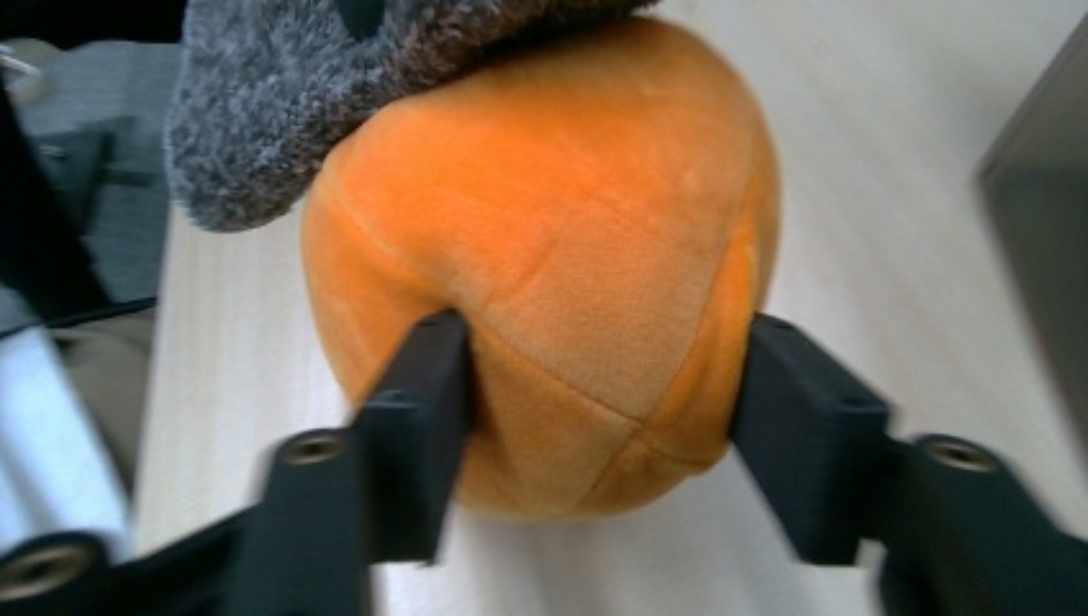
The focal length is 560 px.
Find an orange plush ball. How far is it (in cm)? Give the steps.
Pixel: (545, 198)
Edges: (498, 58), (616, 510)
Size in the image = sqrt((616 - 498)^2 + (510 - 58)^2) = 467 px
True size: about 7.5 cm
Distance from the camera = focal length * true size / size in the image = 560 * 7.5 / 467 = 9.0 cm
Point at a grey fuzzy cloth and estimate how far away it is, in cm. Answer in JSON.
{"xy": [286, 83], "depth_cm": 12.7}
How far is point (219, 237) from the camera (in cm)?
23.5
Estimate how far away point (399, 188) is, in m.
0.086
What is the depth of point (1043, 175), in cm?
22.4
